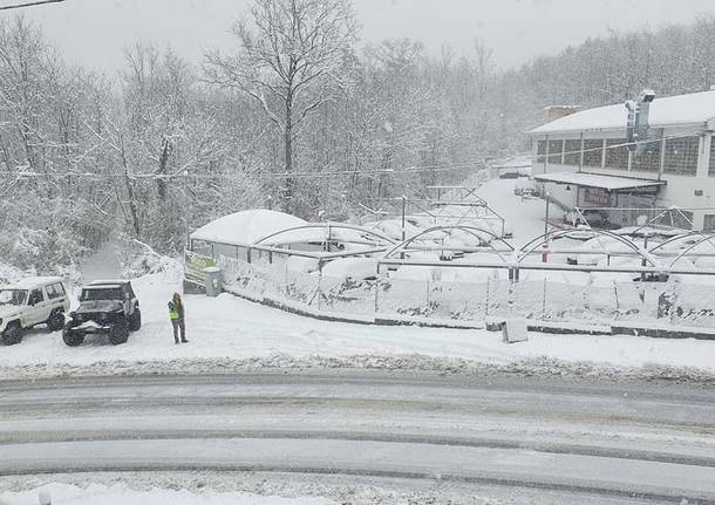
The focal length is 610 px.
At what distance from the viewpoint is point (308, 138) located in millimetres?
59375

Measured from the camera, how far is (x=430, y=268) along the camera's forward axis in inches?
838

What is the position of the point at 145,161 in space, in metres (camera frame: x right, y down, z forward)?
(-15.60, -6.74, 44.81)

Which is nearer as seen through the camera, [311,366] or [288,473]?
[288,473]

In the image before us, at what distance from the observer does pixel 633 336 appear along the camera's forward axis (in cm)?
1566

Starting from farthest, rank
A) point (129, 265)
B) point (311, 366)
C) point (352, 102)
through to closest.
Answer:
1. point (352, 102)
2. point (129, 265)
3. point (311, 366)

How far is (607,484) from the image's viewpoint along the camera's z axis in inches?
345

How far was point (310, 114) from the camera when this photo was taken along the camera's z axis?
2090 inches

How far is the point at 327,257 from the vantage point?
731 inches

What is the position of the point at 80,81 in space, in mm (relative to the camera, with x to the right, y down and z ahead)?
(-24353, -15034, 53406)

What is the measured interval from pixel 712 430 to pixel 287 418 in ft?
24.7

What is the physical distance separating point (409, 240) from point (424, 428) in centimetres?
904

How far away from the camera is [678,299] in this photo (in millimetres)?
15523

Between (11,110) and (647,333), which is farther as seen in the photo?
(11,110)

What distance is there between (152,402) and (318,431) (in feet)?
12.7

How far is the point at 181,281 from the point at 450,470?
19.8 meters

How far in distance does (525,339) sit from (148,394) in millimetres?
9172

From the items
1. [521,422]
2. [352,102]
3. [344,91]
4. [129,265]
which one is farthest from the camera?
[352,102]

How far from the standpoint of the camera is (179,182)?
44.0 m

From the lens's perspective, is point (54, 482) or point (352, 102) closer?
point (54, 482)

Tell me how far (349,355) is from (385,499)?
22.2ft

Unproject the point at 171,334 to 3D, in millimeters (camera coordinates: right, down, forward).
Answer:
(-5334, 2356, 17453)

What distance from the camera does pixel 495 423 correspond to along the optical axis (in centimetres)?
1106
